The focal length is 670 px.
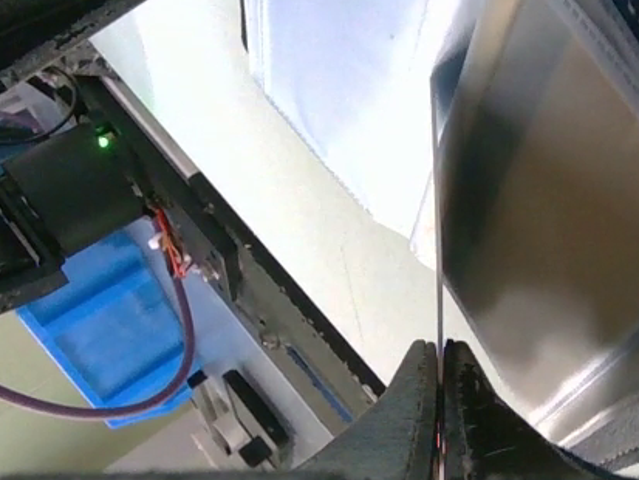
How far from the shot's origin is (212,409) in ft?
3.10

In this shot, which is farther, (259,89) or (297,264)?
(297,264)

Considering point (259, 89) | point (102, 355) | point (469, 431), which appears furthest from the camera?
point (102, 355)

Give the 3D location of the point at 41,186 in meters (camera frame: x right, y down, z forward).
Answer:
(-0.142, -0.027, 0.381)

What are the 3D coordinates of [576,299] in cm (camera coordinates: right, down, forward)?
(4.6, 1.1, 11.3)

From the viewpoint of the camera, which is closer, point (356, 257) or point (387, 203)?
point (387, 203)

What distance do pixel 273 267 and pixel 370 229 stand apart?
0.420 feet

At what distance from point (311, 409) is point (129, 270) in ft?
1.04

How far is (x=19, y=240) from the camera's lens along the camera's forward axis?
0.36 metres

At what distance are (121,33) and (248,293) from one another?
14.7cm

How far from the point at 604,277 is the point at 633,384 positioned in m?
0.02

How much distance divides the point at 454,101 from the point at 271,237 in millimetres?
191

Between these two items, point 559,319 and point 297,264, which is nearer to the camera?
point 559,319

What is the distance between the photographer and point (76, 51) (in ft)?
1.32

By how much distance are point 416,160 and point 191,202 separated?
234mm

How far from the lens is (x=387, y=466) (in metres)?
0.08

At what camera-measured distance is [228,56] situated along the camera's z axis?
23.6cm

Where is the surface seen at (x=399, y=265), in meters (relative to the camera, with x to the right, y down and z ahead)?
(0.026, 0.008, 0.212)

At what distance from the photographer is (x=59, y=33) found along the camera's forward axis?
0.14 metres

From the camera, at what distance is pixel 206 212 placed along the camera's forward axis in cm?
36.6

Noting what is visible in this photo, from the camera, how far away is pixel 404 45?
135 mm

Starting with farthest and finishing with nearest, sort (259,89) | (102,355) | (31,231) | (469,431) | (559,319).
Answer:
(102,355), (31,231), (259,89), (559,319), (469,431)

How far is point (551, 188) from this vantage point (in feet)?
0.36
